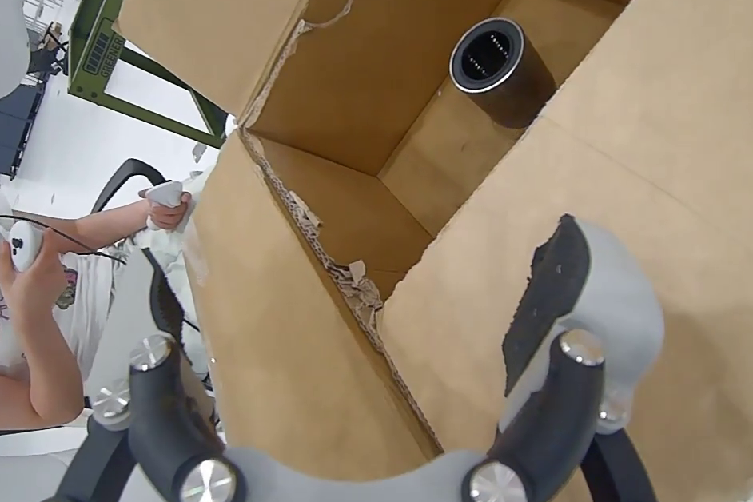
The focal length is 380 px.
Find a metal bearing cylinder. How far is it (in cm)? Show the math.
Position in the image: (509, 93)
Opposite edges: (476, 102), (530, 43)
Size in pixels = √((530 − 476)² + (102 − 43)²) = 80 px
Physical size ≈ 4.8 cm
Depth = focal length × physical size ÷ size in pixels = 380 × 4.8 ÷ 80 = 22.8 cm
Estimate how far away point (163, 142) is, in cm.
241.8
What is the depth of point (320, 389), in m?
0.175
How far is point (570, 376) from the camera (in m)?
0.068
